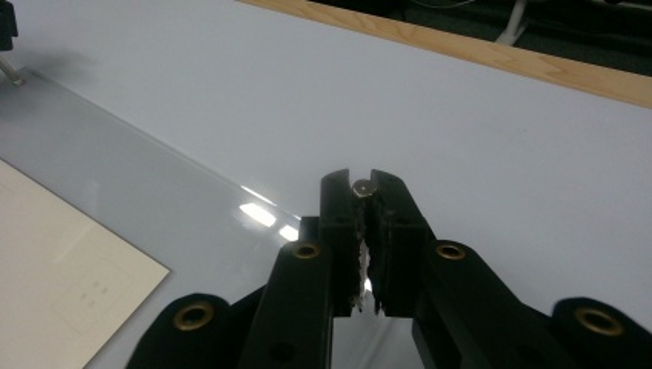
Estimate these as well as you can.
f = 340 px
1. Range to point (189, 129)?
0.213 metres
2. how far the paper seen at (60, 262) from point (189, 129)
0.099 metres
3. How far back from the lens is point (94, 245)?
0.162 metres
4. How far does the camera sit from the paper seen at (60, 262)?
0.157 metres
